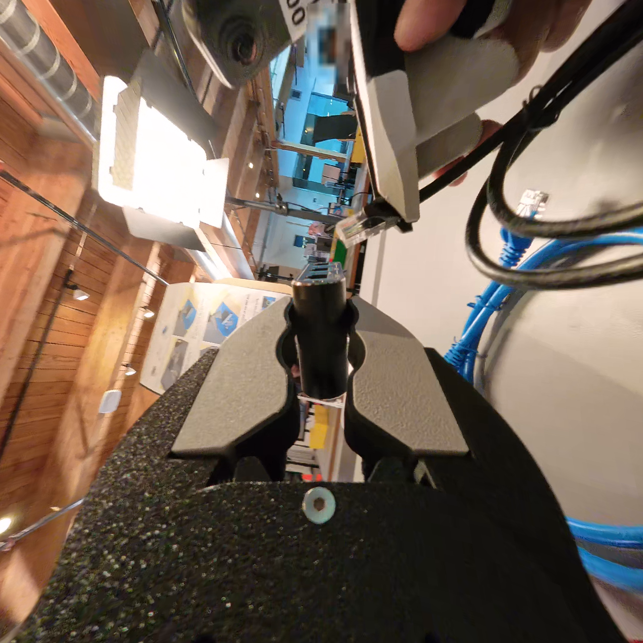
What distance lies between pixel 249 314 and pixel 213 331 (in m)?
0.096

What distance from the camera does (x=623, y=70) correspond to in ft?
0.406

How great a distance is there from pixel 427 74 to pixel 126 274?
408.7 centimetres

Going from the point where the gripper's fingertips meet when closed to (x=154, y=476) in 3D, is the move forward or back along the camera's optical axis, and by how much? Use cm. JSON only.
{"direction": "back", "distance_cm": 8.6}

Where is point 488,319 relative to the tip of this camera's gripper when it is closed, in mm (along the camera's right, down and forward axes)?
(114, 9, 40)

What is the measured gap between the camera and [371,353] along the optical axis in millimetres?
90

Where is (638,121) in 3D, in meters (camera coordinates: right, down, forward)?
(0.133, -0.084, 0.113)

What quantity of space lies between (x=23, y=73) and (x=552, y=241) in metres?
2.609

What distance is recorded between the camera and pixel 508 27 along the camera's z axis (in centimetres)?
12.1

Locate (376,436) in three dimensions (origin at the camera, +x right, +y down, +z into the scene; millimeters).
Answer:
(14, 29, 67)

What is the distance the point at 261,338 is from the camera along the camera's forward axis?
98mm

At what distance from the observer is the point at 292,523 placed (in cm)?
4.7

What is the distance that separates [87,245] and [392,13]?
152.02 inches

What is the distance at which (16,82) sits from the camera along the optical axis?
1.994 meters

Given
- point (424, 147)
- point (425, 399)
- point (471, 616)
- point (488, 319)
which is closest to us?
point (471, 616)

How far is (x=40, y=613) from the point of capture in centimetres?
4.1

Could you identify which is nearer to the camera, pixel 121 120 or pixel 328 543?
pixel 328 543

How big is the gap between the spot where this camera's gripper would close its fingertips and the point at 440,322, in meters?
0.153

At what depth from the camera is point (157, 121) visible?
55.8cm

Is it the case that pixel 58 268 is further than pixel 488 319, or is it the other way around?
pixel 58 268

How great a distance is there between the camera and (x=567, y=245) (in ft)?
0.427

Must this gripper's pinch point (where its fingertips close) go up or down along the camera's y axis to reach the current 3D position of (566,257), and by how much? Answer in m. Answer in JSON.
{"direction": "up", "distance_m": 0.022}

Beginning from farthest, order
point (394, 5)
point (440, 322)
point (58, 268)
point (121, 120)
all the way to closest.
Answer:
point (58, 268) > point (121, 120) > point (440, 322) > point (394, 5)

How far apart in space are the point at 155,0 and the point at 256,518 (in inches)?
173.69

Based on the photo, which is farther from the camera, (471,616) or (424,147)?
(424,147)

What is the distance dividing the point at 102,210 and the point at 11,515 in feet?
10.443

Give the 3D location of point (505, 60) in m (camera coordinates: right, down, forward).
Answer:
(0.071, -0.101, 0.105)
